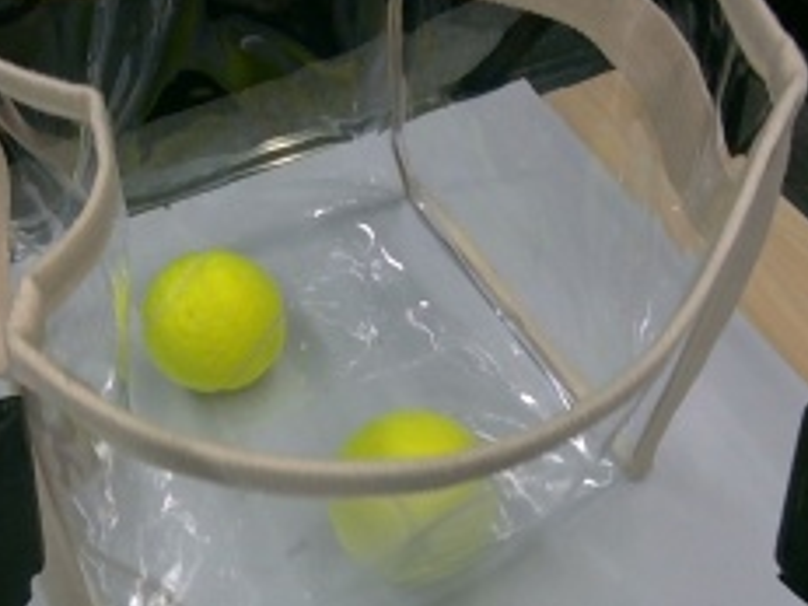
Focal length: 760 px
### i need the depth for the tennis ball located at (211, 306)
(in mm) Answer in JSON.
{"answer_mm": 331}

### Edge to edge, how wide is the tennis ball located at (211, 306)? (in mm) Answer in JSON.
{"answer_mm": 63}

